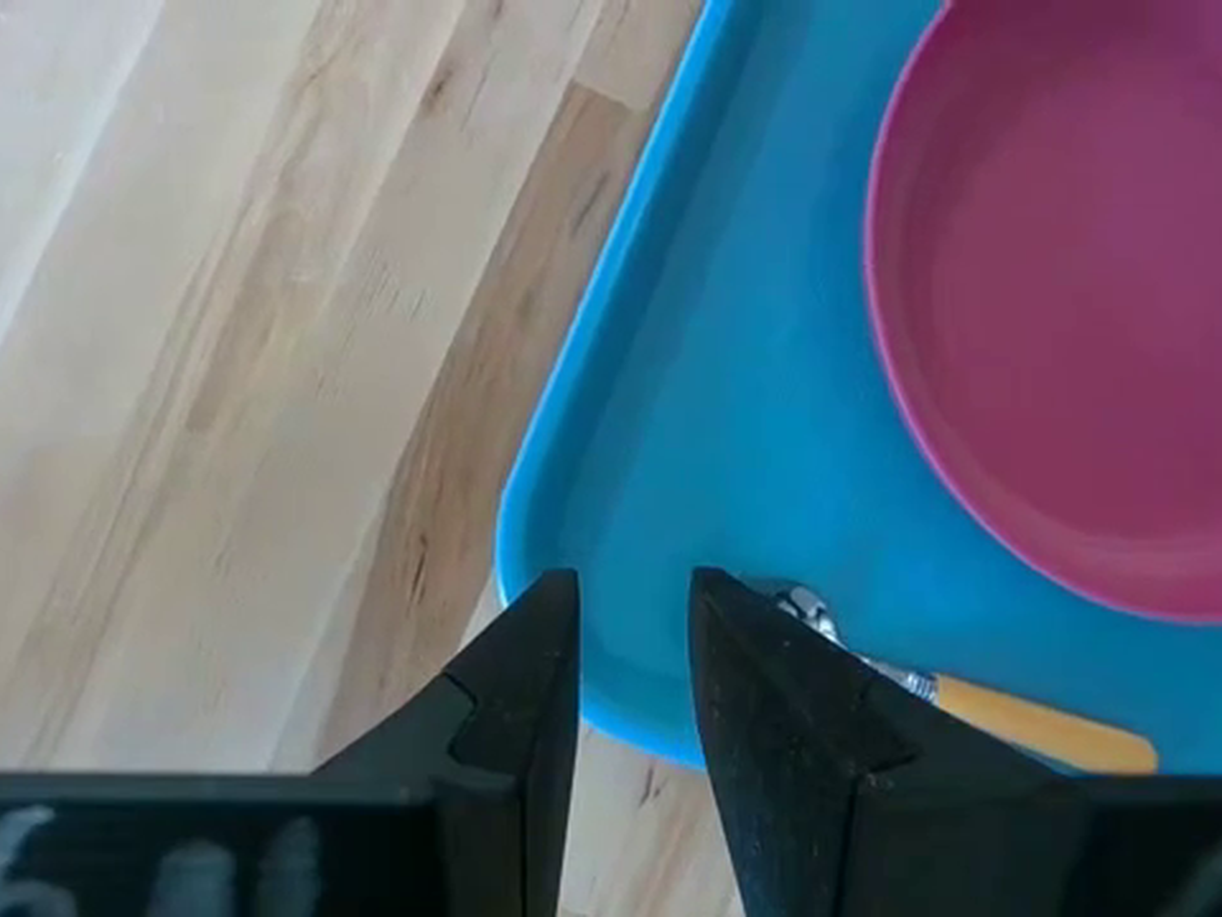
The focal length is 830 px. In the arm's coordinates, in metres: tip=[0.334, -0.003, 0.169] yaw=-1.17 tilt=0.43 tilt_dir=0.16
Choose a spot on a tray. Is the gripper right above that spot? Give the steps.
Tray: at (719, 447)
Where the gripper would land: (543, 555)
Gap right in the image ≈ 0.063 m
Gap up in the image ≈ 0.038 m
Image right, in the arm's axes = (cos(yaw), sin(yaw)) = (cos(-1.17), sin(-1.17)) = (0.390, -0.921)
Image up, in the arm's axes = (-sin(yaw), cos(yaw)) = (0.921, 0.390)
Move = gap right × image right + gap up × image up = 0.063 × (0.390, -0.921) + 0.038 × (0.921, 0.390) = (0.060, -0.043) m
Target = tip + move = (0.334, -0.003) + (0.060, -0.043) = (0.394, -0.046) m
Length of the move = √(0.060² + (-0.043)²) = 0.074 m
Lined up (within 0.02 m)? 0.074 ≥ 0.02, so no
